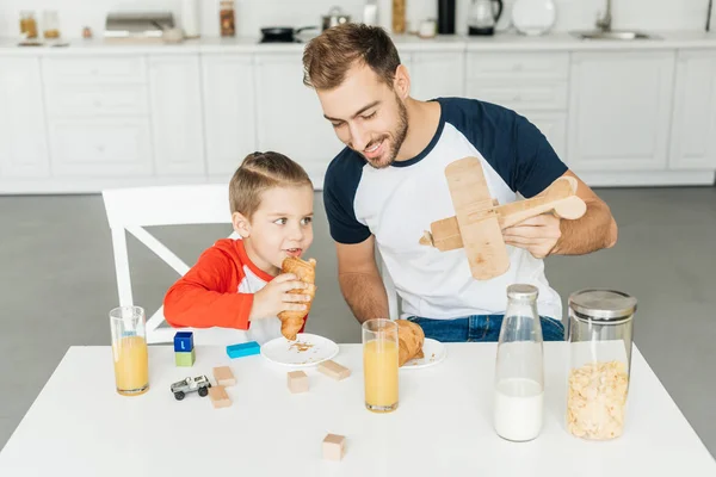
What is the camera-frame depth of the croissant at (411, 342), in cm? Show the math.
Edges: (399, 319), (403, 365)
Actual size across the view: about 7.7 cm
Apparent size = sqrt((403 - 399)^2 + (365 - 319)^2) = 46 px
Focal length: about 890 px
Distance = focal length * actual size / apparent size = 890 * 7.7 / 46 = 149.0 cm
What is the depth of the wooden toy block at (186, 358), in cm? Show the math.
Edges: (174, 358), (195, 358)
Actual size across the view: about 3.5 cm
Apparent size = 195 - 174 = 21 px
Distance = focal length * actual size / apparent size = 890 * 3.5 / 21 = 148.3 cm
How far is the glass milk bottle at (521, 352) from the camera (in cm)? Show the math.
Edges: (518, 283), (518, 442)
Actual size across the view: about 22.3 cm
Apparent size = 442 - 283 = 159 px
Distance = focal length * actual size / apparent size = 890 * 22.3 / 159 = 124.8 cm
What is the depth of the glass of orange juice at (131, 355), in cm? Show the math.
Edges: (126, 305), (134, 395)
Actual size across the view: about 14.3 cm
Apparent size = sqrt((134 - 126)^2 + (395 - 305)^2) = 90 px
Distance = focal length * actual size / apparent size = 890 * 14.3 / 90 = 141.4 cm
